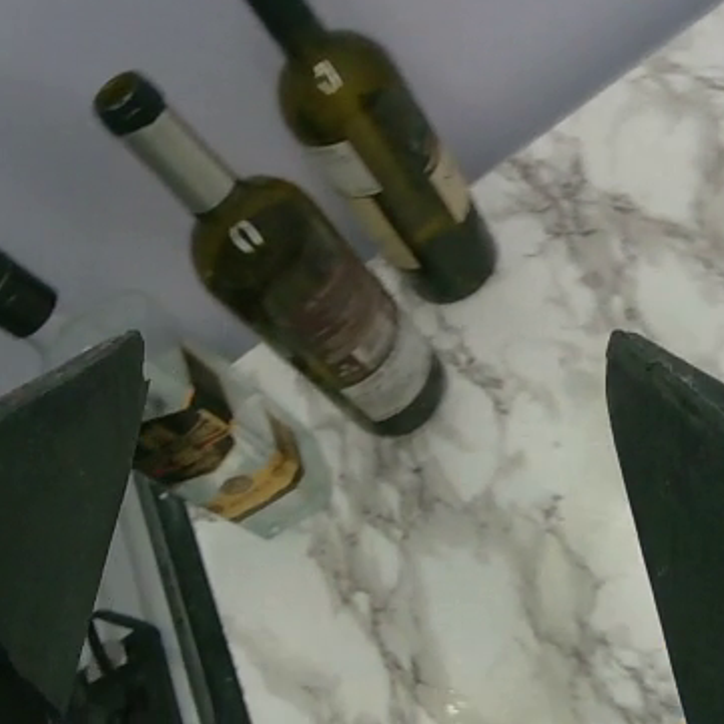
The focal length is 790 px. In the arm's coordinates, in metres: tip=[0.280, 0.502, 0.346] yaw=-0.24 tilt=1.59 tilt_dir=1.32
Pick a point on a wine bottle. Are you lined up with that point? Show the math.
Wine bottle: pixel (349, 109)
Spot straight below the gripper: (663, 703)
Offset right in the image: about -0.078 m
Offset up in the image: about 0.261 m
Image right, in the arm's axes = (cos(yaw), sin(yaw)) = (cos(-0.24), sin(-0.24)) = (0.971, -0.238)
Image up, in the arm's axes = (-sin(yaw), cos(yaw)) = (0.238, 0.971)
Move = offset right * image right + offset up * image up = -0.078 * (0.971, -0.238) + 0.261 * (0.238, 0.971) = (-0.014, 0.272) m
Goal = tip + move = (0.280, 0.502) + (-0.014, 0.272) = (0.266, 0.774) m
Length of the move = sqrt((-0.014)^2 + 0.272^2) = 0.272 m
Lined up (within 0.02 m)? 0.272 >= 0.02, so no
